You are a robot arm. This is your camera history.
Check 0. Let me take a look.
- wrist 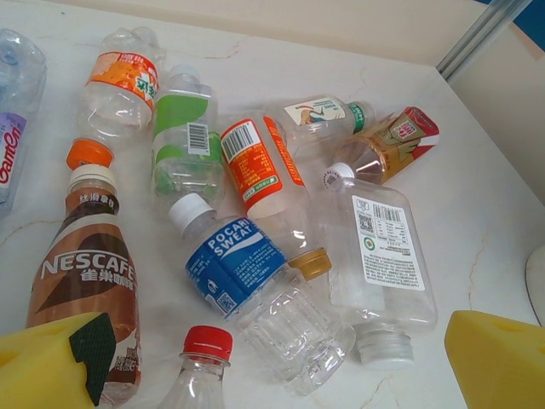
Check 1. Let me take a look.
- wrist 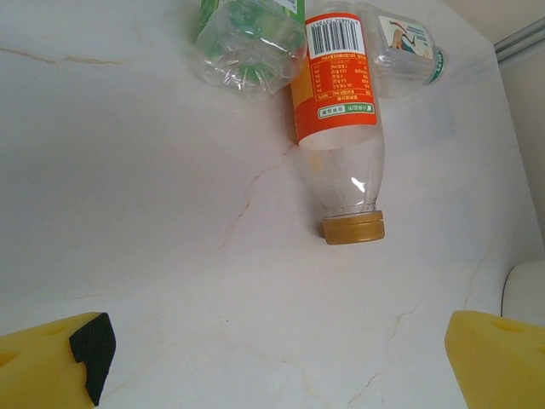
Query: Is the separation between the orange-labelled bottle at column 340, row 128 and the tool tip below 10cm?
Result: nope
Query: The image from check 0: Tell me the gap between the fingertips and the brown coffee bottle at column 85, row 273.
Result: about 14.0cm
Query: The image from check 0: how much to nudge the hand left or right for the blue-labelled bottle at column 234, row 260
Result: 2.8cm to the left
